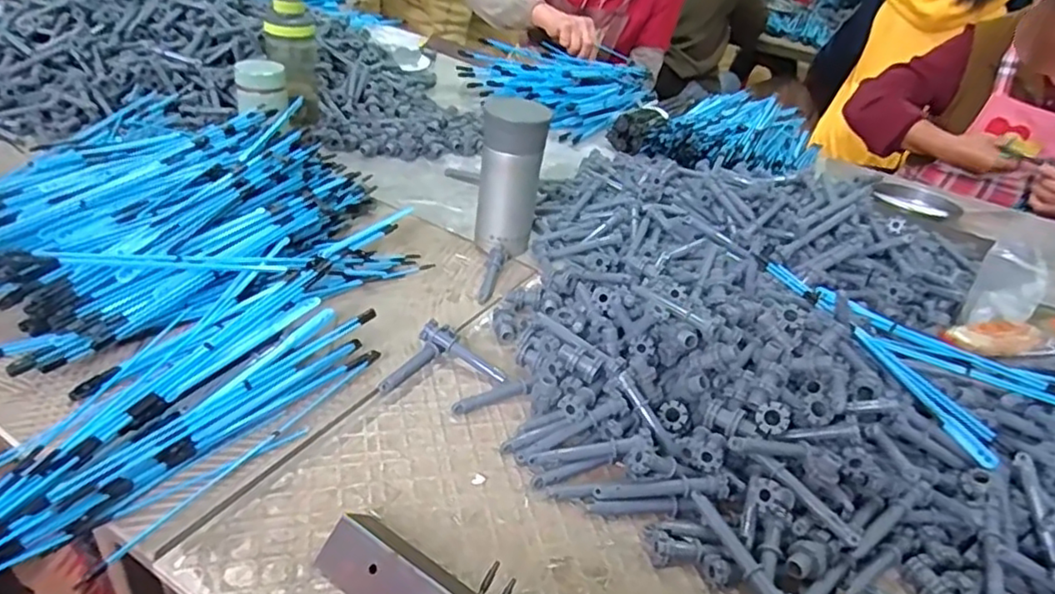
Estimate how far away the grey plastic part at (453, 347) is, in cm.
57.6
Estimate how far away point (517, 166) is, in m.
0.710
